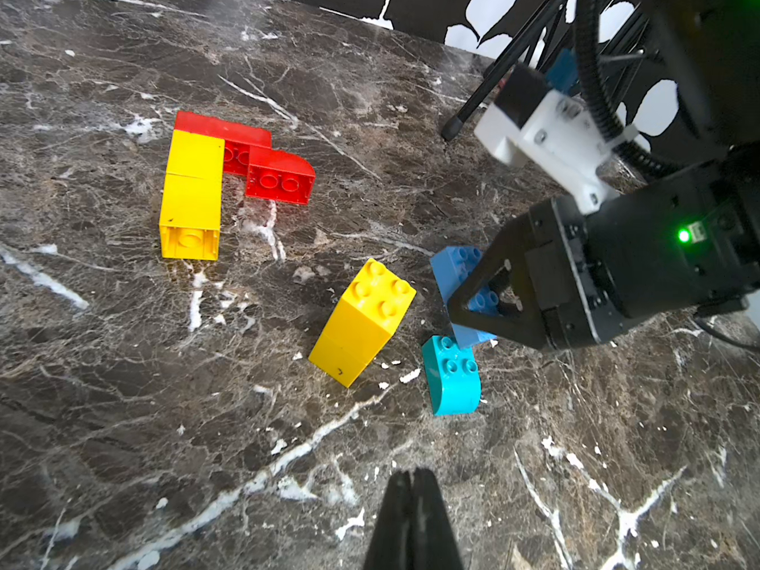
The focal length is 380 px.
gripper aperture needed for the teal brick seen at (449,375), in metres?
0.036 m

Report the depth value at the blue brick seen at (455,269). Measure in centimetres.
26.0 cm

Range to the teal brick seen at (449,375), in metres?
0.258 m

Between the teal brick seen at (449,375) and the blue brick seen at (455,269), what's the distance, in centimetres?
6.8 cm

